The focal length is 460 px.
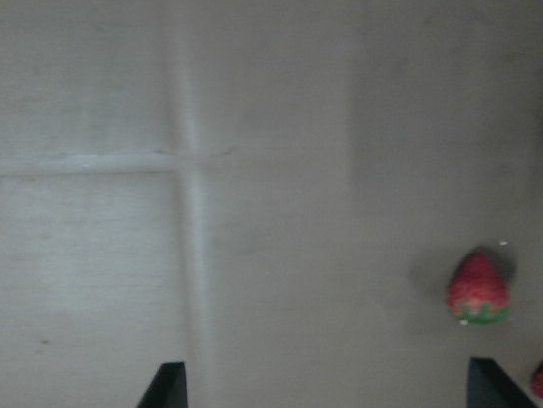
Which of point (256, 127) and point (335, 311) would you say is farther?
point (335, 311)

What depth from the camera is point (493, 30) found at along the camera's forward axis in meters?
0.221

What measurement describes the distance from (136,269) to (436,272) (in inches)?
6.80

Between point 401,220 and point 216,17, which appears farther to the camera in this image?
point 401,220

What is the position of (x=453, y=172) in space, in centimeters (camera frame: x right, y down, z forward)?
(9.8, -1.7, 24.5)

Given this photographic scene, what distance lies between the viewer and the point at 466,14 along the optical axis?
0.719 feet

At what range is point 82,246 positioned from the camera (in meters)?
0.263

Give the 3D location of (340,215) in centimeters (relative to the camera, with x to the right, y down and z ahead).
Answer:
(3.8, 0.6, 25.4)

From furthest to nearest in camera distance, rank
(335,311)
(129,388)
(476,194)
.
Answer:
(129,388) > (335,311) > (476,194)

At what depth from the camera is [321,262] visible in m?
0.264

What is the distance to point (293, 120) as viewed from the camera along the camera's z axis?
23.8 cm

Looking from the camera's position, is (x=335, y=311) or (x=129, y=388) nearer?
(x=335, y=311)

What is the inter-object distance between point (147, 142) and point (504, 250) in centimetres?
20.7

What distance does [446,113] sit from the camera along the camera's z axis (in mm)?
235

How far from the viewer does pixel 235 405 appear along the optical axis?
11.71 inches

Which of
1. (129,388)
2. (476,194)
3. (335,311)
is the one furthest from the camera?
(129,388)

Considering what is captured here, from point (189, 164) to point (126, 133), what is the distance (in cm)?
3.5

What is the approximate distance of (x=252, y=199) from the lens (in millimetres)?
252

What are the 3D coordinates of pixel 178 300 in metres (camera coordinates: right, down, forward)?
(-0.055, 0.056, 0.273)

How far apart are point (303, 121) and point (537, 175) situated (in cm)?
13.0

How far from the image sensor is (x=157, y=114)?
9.39 inches

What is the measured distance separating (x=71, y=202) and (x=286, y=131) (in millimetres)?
123

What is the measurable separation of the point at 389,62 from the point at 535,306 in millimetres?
171
